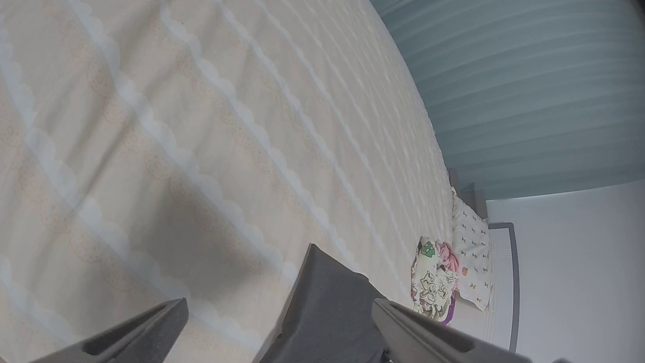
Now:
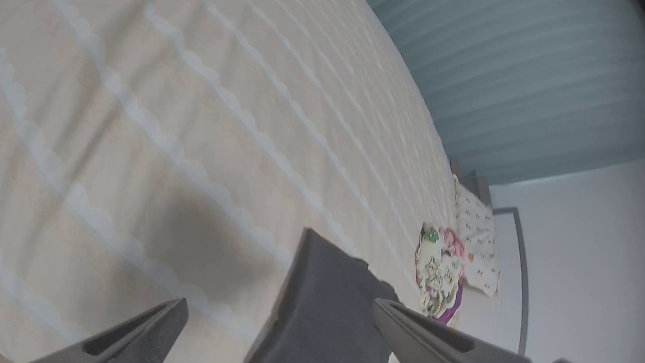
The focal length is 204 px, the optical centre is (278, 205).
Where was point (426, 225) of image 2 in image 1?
[423, 240]
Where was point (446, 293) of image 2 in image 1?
[439, 306]
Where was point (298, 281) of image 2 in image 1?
[303, 296]
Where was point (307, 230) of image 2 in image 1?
[311, 246]
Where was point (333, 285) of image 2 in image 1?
[335, 299]
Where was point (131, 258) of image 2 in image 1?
[145, 275]
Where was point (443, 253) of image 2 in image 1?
[439, 267]
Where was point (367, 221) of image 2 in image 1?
[368, 236]
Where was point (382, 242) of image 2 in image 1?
[381, 256]
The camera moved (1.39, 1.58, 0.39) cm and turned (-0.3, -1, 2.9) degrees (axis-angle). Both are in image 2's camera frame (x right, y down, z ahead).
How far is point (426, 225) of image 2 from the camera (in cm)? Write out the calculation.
In image 1: (423, 240)
Lens distortion: too large to triangulate
Depth by eye ≈ 49.8 cm
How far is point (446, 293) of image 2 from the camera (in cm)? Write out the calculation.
In image 1: (439, 306)
Lens distortion: too large to triangulate
Depth by eye ≈ 42.1 cm
